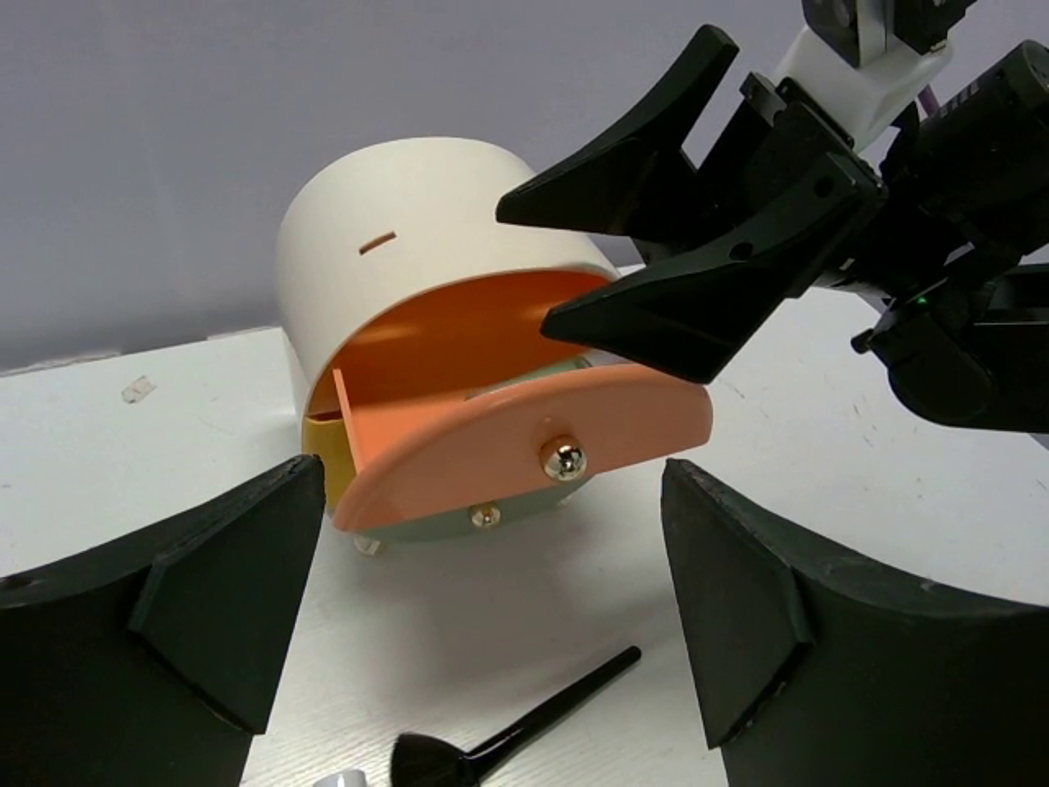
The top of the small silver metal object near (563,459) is 21.1 centimetres above the tabletop.
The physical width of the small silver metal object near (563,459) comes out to 2.1 centimetres.
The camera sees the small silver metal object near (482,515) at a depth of 45.9 centimetres.
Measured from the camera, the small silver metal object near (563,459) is 31.0 centimetres away.
